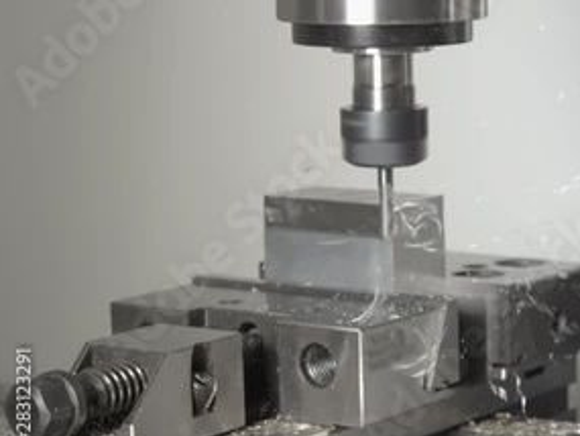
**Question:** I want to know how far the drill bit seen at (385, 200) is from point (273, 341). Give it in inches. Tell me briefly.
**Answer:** Best guess: 2.6 in.

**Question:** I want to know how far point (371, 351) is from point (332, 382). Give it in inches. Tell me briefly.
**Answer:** Best guess: 0.7 in.

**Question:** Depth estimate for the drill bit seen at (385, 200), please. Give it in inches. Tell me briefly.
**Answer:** 34.7 in or so.

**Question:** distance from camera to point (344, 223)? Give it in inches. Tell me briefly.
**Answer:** Estimated at 35.1 in.

